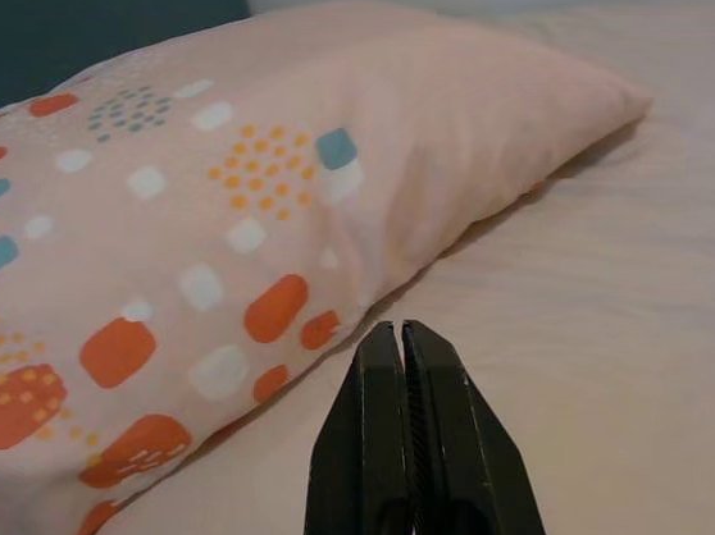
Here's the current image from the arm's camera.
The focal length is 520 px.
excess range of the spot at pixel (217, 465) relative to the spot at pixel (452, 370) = 16.9 centimeters
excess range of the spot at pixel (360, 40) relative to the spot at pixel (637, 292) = 7.0 centimeters
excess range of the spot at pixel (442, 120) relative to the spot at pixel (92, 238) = 7.5 centimeters
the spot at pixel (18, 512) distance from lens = 22.0 centimeters
